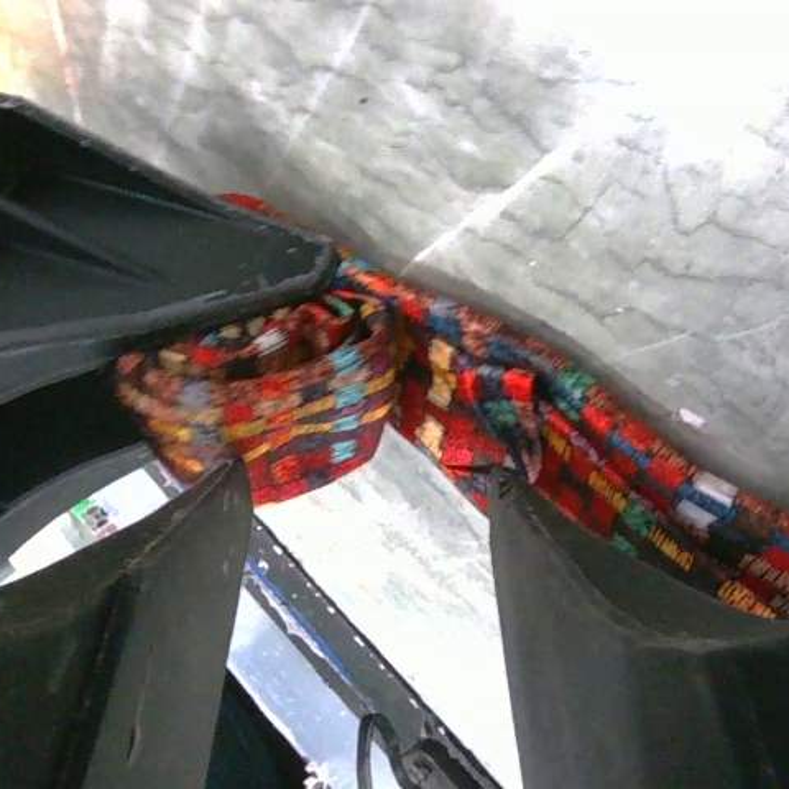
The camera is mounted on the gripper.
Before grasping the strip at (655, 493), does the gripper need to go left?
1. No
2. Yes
1. No
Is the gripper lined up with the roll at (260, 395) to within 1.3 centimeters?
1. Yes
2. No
2. No
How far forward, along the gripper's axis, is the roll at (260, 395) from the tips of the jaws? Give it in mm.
7 millimeters.
